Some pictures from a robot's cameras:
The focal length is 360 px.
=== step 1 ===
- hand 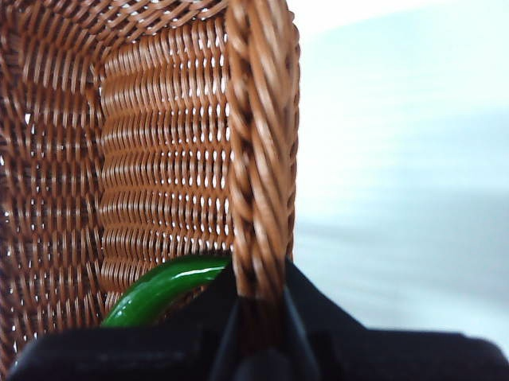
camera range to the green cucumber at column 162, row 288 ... 17 centimetres.
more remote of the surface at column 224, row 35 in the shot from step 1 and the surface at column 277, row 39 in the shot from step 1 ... The surface at column 224, row 35 in the shot from step 1.
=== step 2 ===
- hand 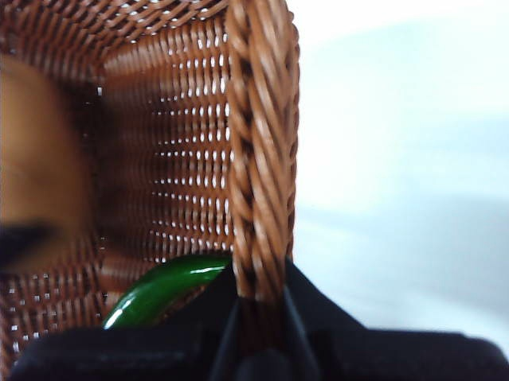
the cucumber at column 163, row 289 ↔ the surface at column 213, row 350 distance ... 10 centimetres.
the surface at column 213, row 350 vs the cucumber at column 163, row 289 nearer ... The surface at column 213, row 350.
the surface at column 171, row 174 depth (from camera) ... 21 centimetres.
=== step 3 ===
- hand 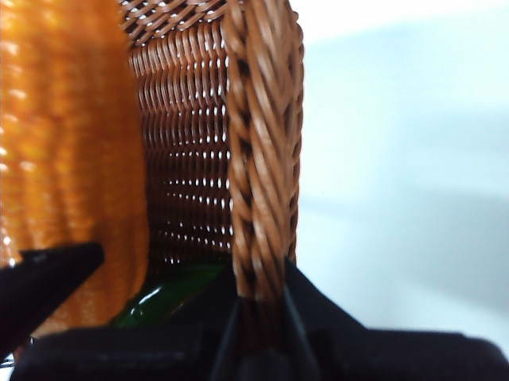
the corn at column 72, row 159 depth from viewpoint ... 14 centimetres.
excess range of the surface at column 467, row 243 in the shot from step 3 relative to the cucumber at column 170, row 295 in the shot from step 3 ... 7 centimetres.
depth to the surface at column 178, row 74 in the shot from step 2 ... 20 centimetres.
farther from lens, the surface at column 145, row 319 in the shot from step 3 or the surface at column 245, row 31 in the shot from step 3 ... The surface at column 145, row 319 in the shot from step 3.
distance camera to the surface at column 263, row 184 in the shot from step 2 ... 10 centimetres.
